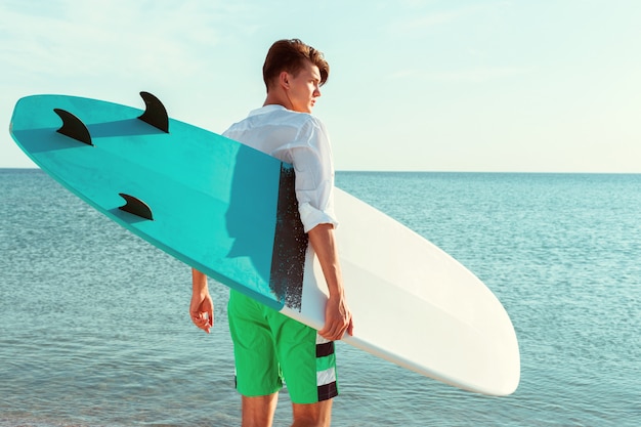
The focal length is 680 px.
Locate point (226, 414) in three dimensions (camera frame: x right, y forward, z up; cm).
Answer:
(-62, 454, -134)

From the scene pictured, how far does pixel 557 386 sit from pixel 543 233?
15.8 meters

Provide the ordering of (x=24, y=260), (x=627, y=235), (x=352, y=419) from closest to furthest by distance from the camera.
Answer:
(x=352, y=419) → (x=24, y=260) → (x=627, y=235)

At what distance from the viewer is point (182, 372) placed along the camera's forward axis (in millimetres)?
5348

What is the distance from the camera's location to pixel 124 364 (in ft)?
18.4

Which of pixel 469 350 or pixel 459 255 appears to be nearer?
pixel 469 350

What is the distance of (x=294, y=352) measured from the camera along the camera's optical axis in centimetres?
190

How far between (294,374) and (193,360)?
3.97 m

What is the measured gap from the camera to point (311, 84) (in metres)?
2.02

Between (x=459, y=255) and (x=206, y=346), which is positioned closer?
(x=206, y=346)

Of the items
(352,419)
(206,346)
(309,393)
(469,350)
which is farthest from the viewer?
(206,346)

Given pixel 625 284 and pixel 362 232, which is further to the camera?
pixel 625 284

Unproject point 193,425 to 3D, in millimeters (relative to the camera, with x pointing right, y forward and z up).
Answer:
(-815, 4363, -1355)

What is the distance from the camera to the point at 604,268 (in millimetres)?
13008

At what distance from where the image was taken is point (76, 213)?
91.7 feet

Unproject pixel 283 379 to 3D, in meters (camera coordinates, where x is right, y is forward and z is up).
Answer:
(-0.11, 2.08, -0.51)

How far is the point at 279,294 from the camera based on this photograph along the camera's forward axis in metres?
1.89

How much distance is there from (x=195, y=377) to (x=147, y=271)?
6.49 meters

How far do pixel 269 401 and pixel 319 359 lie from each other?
0.27 metres

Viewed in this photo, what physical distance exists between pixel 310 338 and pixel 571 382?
4301 millimetres

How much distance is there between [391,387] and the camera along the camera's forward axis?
509 cm

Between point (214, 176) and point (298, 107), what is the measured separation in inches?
13.1

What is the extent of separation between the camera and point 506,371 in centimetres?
271
